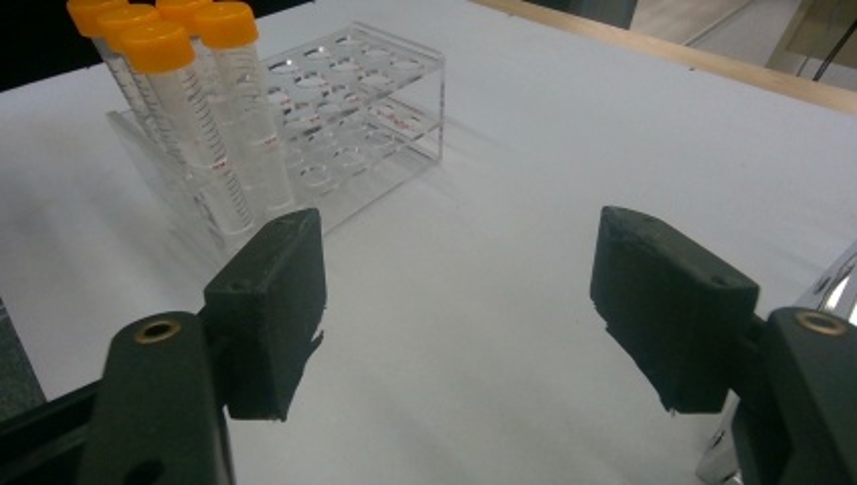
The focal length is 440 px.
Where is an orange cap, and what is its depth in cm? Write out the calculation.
Position in the image: (221, 35)
Opposite edges: (197, 25), (255, 25)
Apparent size = 255 - 197 = 58 px
True size ~ 2.0 cm
Depth = focal length * true size / apparent size = 440 * 2.0 / 58 = 15.2 cm
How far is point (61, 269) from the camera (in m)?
0.234
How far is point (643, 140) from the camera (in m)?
0.314
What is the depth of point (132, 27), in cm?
15.3
